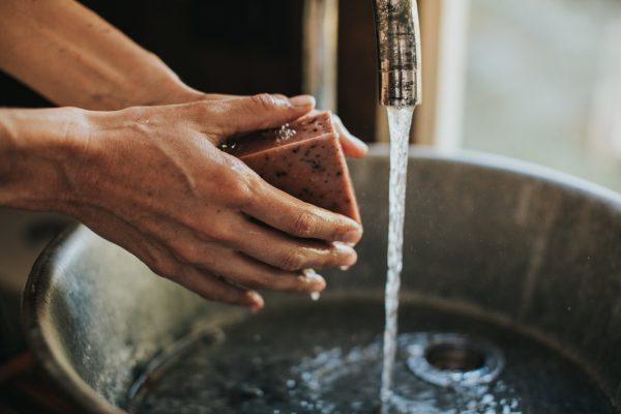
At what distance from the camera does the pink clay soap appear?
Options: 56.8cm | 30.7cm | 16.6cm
56.8cm
